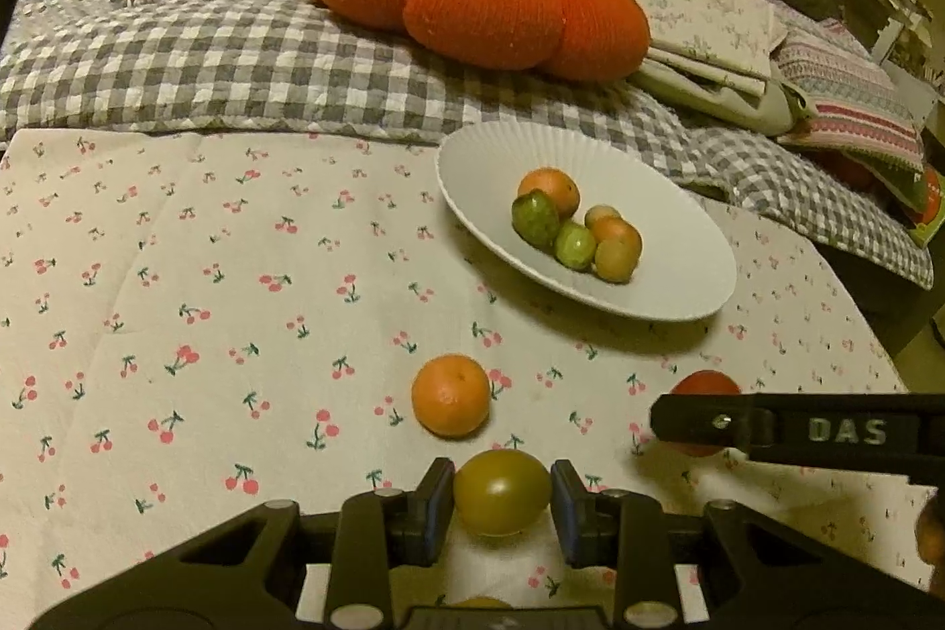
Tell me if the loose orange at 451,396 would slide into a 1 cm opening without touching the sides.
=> No.
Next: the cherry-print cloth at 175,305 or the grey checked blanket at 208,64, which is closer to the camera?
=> The cherry-print cloth.
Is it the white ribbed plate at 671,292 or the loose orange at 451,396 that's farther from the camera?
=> The white ribbed plate.
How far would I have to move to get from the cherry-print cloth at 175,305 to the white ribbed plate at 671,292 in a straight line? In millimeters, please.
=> 284 mm.
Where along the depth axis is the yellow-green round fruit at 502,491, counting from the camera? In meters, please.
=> 0.145 m.
